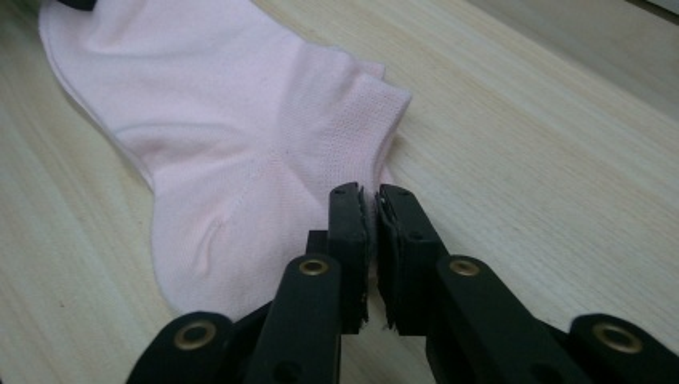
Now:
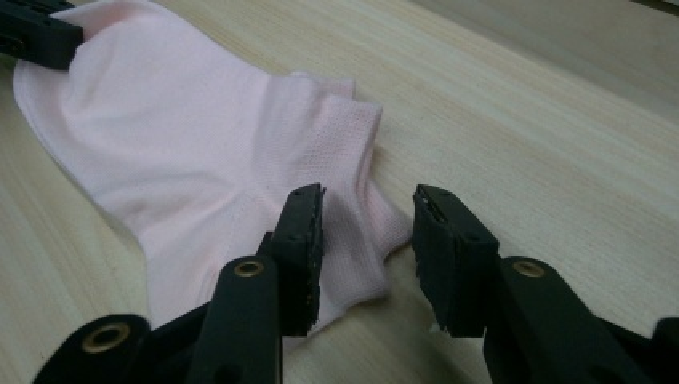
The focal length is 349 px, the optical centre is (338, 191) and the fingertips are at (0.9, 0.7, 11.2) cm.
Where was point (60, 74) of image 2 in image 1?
[84, 14]
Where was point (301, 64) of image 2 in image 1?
[339, 38]
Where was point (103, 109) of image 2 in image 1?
[127, 49]
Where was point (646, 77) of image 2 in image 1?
[666, 86]
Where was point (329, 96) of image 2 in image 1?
[362, 74]
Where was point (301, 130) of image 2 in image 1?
[330, 102]
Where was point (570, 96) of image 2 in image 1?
[598, 96]
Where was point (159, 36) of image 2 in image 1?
out of view
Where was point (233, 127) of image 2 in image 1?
[258, 83]
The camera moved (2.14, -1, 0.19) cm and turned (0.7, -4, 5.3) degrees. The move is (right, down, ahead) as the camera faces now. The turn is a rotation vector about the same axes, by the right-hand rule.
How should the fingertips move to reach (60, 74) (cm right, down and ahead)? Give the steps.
Same point in image 1: (84, 14)
Lens distortion: small
With the camera's turn undone = (84, 14) rotated by (-0.7, 4, -5.3) degrees = (107, 49)
Shift in x = 107 - 60 = 47 px
Pixels from centre = 107 - 338 = -231 px
Depth = (focal length · move right - pixels from centre · move ahead) / shift = (349 · 2.14 - (-231) · 0.19) / 47 = (746.86 - (-43.89)) / 47 = 790.75 / 47 = 16.8 cm
Right of the camera ≈ -13.6 cm
Down from the camera ≈ -5.7 cm
From the fingertips = (right, down, depth) - fingertips = (-13.6, -5.7, 16.8) - (0.9, 0.7, 11.2) = (-14.5, -6.4, 5.6) cm
Between the fingers? no
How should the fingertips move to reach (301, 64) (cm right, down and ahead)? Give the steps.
Same point in image 1: (339, 38)
Lens distortion: small
With the camera's turn undone = (339, 38) rotated by (-0.7, 4, -5.3) degrees = (349, 42)
Shift in x = 349 - 301 = 48 px
Pixels from centre = 349 - 338 = 11 px
Depth = (focal length · move right - pixels from centre · move ahead) / shift = (349 · 2.14 - 11 · 0.19) / 48 = (746.86 - 2.09) / 48 = 744.77 / 48 = 15.5 cm
Right of the camera = (x - centre x) · depth / focal length = (301 - 338) · 15.5 / 349 = -1.6 cm
Down from the camera = (y - centre y) · depth / focal length = (64 - 191) · 15.5 / 349 = -5.6 cm
From the fingertips = (right, down, depth) - fingertips = (-1.6, -5.6, 15.5) - (0.9, 0.7, 11.2) = (-2.5, -6.3, 4.3) cm
Between the fingers? no
